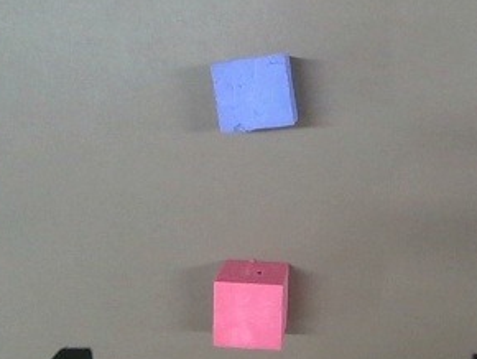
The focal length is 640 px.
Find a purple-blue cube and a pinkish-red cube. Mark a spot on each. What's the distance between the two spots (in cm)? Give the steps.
Purple-blue cube: at (254, 88), depth ≈ 52.2 cm
Pinkish-red cube: at (249, 321), depth ≈ 54.9 cm
Difference in the image plane ≈ 19.9 cm
Depth difference = 54.9 - 52.2 = 2.7 cm
Total distance = sqrt(difference in the image plane^2 + depth difference^2) = sqrt(19.9^2 + 2.7^2) = 20.1 cm
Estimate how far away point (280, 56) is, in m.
0.518
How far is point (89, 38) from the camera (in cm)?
57.8
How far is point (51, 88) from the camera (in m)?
0.585
